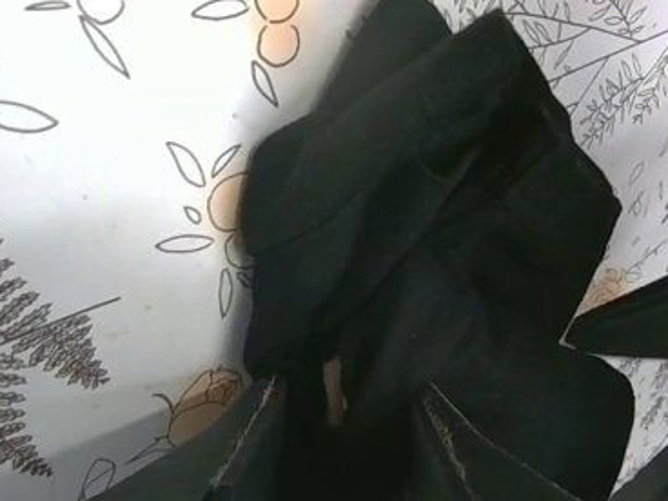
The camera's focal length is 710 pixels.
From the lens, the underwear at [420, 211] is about 5.4 in away.
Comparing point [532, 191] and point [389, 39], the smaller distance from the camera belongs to point [389, 39].
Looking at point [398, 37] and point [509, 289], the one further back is point [509, 289].
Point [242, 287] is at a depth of 5.6 in.
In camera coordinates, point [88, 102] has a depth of 4.4 in.
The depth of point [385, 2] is 5.4 in.
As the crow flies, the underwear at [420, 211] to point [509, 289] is 1.6 in.
